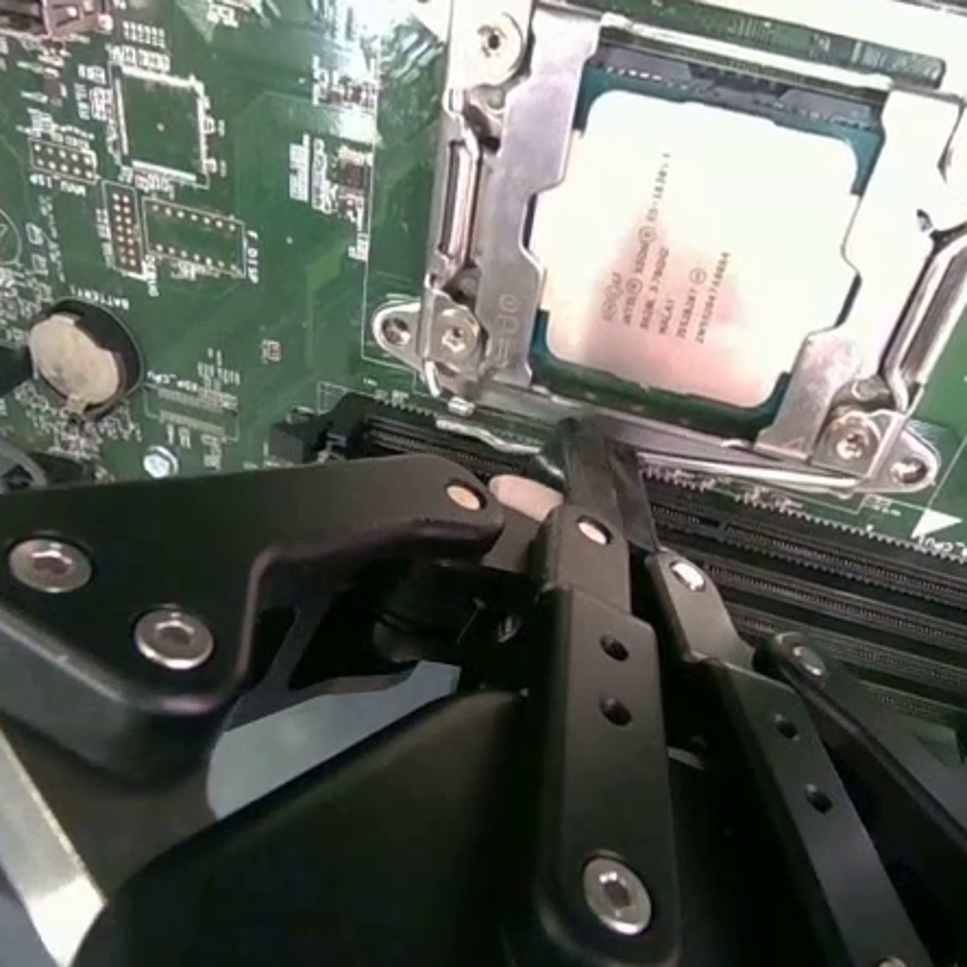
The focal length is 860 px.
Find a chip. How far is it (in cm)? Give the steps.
Position in the image: (687, 240)
Edge pixels: (537, 215), (850, 285)
Size in pixels = √((850 − 537)² + (285 − 215)²) = 321 px
Actual size ≈ 4.9 cm
Depth = focal length × actual size / size in pixels = 860 × 4.9 / 321 = 13.1 cm
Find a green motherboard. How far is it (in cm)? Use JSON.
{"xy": [197, 168], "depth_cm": 15.1}
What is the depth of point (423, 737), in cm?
7.9
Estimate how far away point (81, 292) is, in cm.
17.3
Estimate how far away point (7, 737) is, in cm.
6.6
